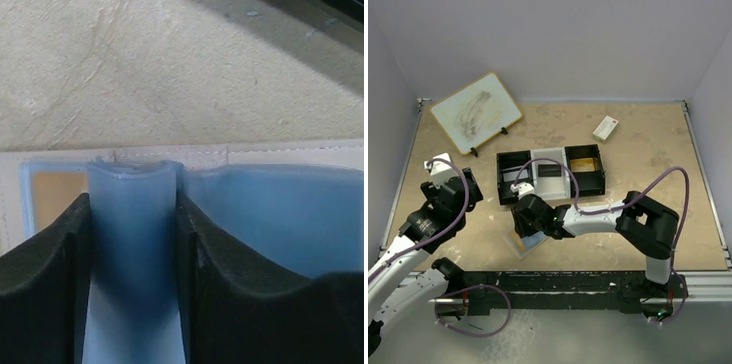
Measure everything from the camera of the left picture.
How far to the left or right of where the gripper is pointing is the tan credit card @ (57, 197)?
3.2 cm to the left

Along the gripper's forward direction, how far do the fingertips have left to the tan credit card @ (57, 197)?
1.0 cm

